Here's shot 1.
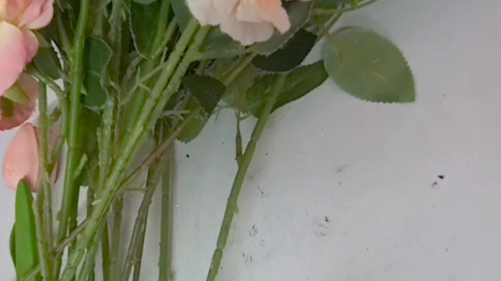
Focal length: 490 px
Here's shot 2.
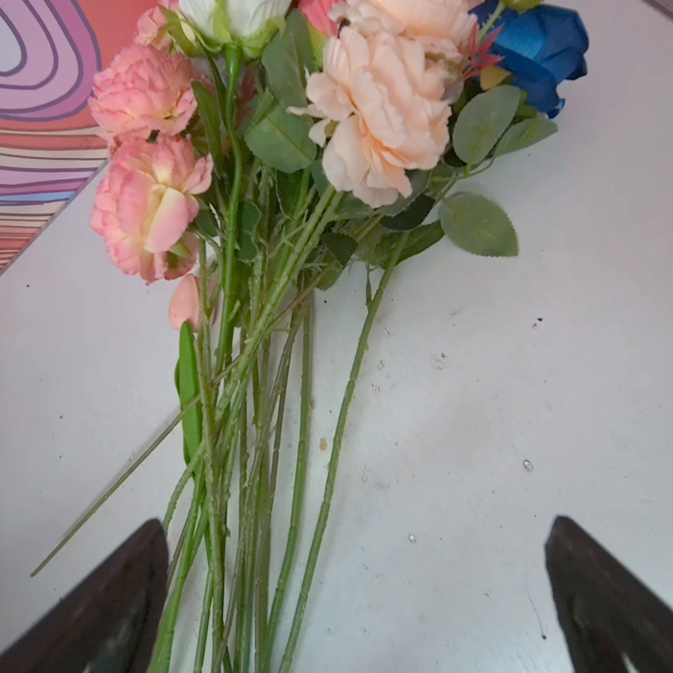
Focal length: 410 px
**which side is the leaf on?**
right

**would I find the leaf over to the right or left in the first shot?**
right

